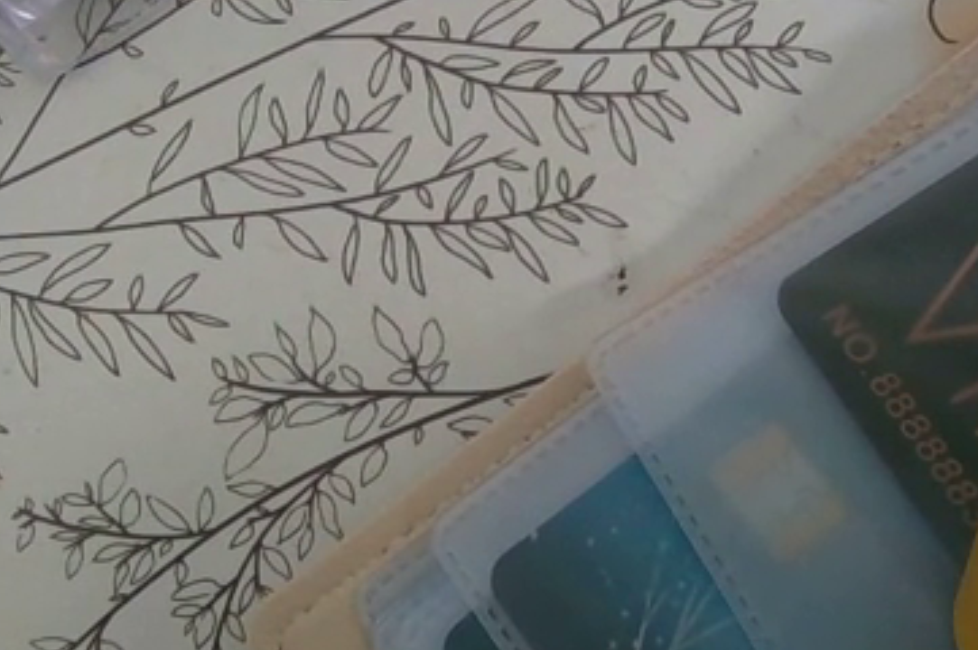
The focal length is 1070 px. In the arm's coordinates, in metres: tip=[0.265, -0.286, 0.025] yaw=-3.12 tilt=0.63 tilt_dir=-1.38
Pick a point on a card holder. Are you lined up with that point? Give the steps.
Card holder: at (651, 591)
Where the gripper would land if lowered straight down: (461, 553)
Offset right in the picture ≈ 0.019 m
Offset up in the picture ≈ -0.002 m
Picture right, in the arm's axes = (cos(yaw), sin(yaw)) = (cos(-3.12), sin(-3.12)) = (-1.000, -0.022)
Picture up, in the arm's axes = (-sin(yaw), cos(yaw)) = (0.022, -1.000)
Move = offset right · picture right + offset up · picture up = 0.019 · (-1.000, -0.022) + (-0.002) · (0.022, -1.000) = (-0.019, 0.002) m
New position = tip + move = (0.265, -0.286) + (-0.019, 0.002) = (0.246, -0.284) m
Length of the move = √((-0.019)² + 0.002²) = 0.019 m
Lined up (within 0.02 m)? 0.019 < 0.02, so yes
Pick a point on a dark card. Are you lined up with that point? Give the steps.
Dark card: at (976, 348)
Where the gripper would land if lowered straight down: (461, 553)
Offset right in the picture ≈ 0.048 m
Offset up in the picture ≈ 0.020 m
Picture right, in the arm's axes = (cos(yaw), sin(yaw)) = (cos(-3.12), sin(-3.12)) = (-1.000, -0.022)
Picture up, in the arm's axes = (-sin(yaw), cos(yaw)) = (0.022, -1.000)
Move = offset right · picture right + offset up · picture up = 0.048 · (-1.000, -0.022) + 0.020 · (0.022, -1.000) = (-0.048, -0.021) m
New position = tip + move = (0.265, -0.286) + (-0.048, -0.021) = (0.217, -0.307) m
Length of the move = √((-0.048)² + (-0.021)²) = 0.052 m
Lined up (within 0.02 m)? 0.052 ≥ 0.02, so no
